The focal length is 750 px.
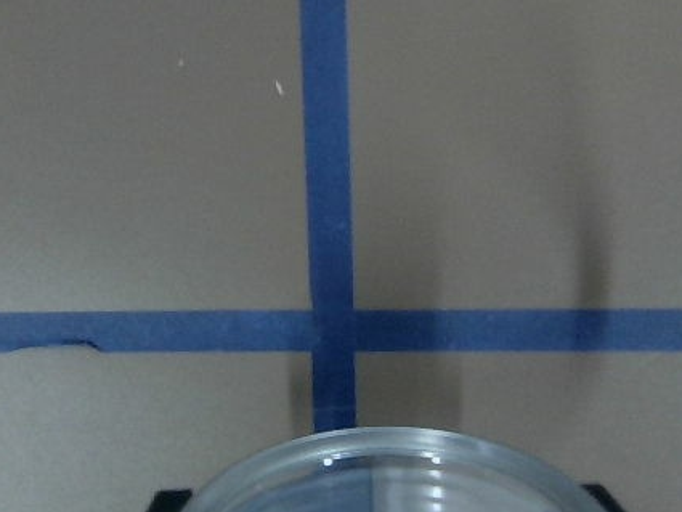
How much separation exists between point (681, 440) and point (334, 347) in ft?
0.281

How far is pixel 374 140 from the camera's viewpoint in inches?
6.71

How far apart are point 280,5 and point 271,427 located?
0.100m

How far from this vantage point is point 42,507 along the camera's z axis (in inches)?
7.39

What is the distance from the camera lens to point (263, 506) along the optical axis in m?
0.147

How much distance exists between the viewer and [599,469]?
0.182 metres

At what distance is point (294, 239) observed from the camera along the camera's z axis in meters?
0.175

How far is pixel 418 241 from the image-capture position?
17.4 centimetres

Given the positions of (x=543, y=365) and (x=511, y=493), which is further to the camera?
(x=543, y=365)

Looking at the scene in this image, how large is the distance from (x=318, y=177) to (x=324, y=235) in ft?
0.045

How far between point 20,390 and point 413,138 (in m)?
0.114

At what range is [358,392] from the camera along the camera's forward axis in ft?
0.593

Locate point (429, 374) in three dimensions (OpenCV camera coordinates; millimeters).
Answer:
(21, 28, 179)

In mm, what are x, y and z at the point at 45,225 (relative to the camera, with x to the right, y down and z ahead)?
(-70, -7, 176)

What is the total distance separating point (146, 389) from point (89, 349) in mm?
17

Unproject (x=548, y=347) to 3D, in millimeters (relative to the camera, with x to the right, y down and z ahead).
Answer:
(49, 22, 177)

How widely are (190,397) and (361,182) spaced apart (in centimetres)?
6.7

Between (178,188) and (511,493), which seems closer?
(511,493)

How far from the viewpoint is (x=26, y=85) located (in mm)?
170

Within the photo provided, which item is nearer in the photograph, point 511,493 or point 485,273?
point 511,493

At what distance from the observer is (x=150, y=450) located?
18.4 cm
